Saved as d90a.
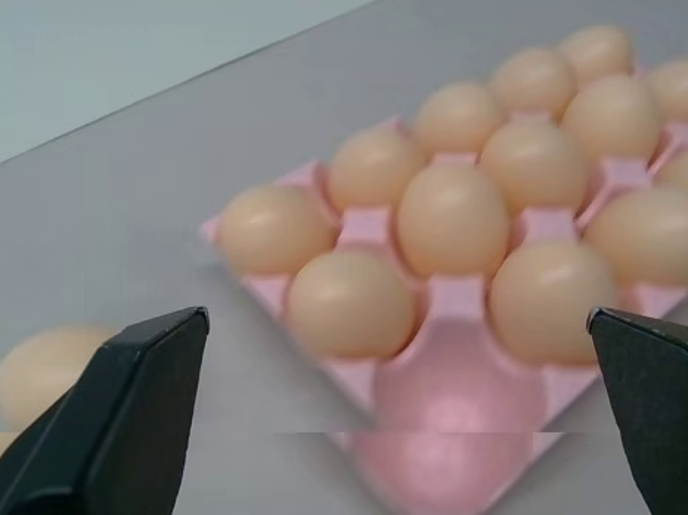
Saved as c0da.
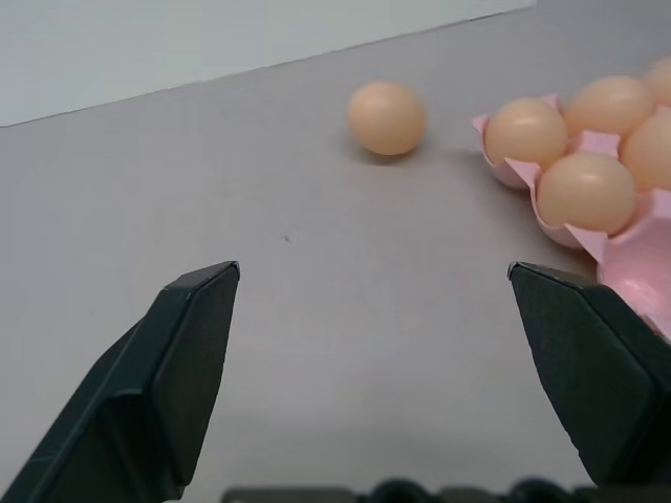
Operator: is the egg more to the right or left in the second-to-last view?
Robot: Right
